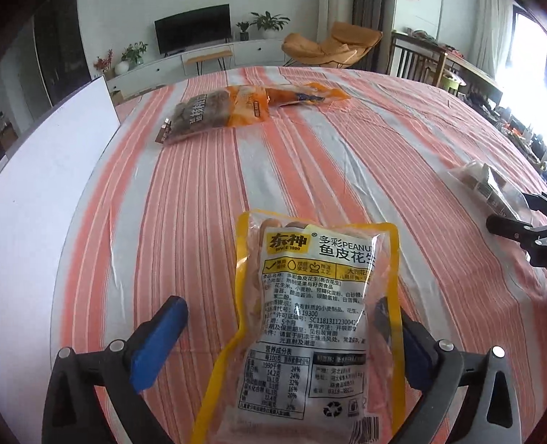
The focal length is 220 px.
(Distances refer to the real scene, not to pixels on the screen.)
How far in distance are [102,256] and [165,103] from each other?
299 millimetres

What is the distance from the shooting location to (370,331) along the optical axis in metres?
0.078

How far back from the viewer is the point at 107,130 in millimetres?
241

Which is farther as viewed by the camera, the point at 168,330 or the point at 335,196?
the point at 335,196

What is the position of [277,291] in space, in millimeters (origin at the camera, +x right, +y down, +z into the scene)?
(2, 29, 90)

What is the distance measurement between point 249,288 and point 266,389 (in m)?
0.052

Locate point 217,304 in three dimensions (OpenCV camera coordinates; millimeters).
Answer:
(-31, 44, 111)

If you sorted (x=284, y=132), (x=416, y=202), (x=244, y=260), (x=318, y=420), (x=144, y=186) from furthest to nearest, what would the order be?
(x=284, y=132) > (x=144, y=186) > (x=416, y=202) > (x=244, y=260) > (x=318, y=420)

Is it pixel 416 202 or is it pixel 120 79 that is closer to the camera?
pixel 416 202

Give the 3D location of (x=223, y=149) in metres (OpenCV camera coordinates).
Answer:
(-0.048, -0.070, 0.201)

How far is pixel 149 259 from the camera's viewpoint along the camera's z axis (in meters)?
0.129

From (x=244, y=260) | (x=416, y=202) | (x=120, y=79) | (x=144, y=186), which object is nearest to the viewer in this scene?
(x=244, y=260)

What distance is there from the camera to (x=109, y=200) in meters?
0.167

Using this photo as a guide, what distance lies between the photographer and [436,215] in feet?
0.478

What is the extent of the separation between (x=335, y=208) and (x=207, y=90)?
1.071ft

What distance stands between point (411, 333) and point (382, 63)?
8.706 ft

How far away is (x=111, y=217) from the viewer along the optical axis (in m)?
0.154

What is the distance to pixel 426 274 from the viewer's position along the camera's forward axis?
115 mm

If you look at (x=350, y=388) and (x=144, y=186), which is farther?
(x=144, y=186)

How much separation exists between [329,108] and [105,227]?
0.286 m

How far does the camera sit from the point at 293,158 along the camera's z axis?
0.188 metres

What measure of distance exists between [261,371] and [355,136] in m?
0.227

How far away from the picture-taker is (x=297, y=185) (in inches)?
6.51
